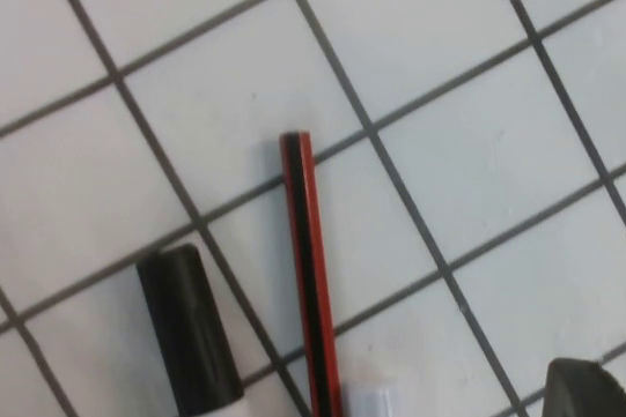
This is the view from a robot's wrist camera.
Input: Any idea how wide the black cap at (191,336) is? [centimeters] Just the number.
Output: 1.4
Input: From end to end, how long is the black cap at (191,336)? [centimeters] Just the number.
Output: 3.7
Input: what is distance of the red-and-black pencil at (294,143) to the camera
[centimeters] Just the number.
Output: 16.6
